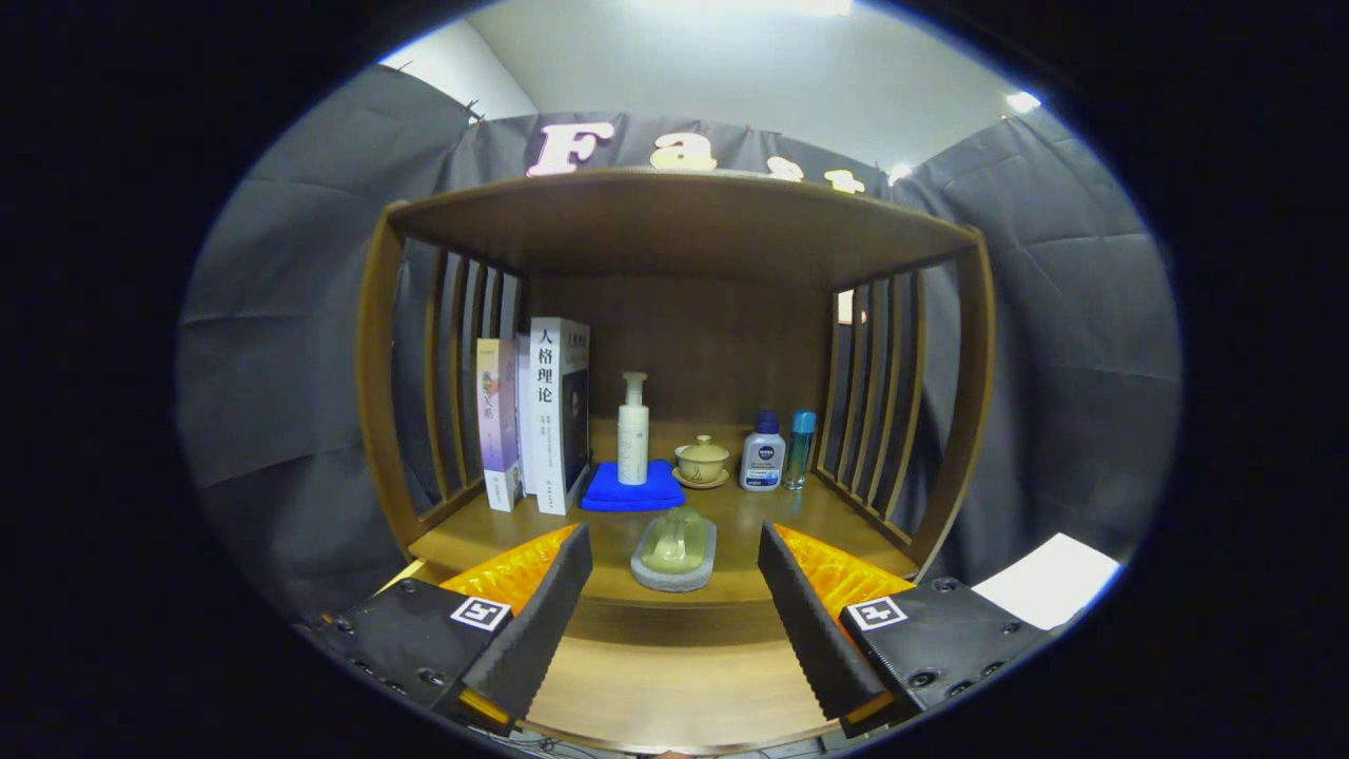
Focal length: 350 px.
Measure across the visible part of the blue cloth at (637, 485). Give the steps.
Actual size ≈ 11.8 cm
Opposite edges: (588, 487), (678, 484)
Size in the image = √((678 - 588)² + (487 - 484)²) = 90 px
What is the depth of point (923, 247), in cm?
24.9
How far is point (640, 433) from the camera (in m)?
0.46
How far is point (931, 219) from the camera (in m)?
0.19
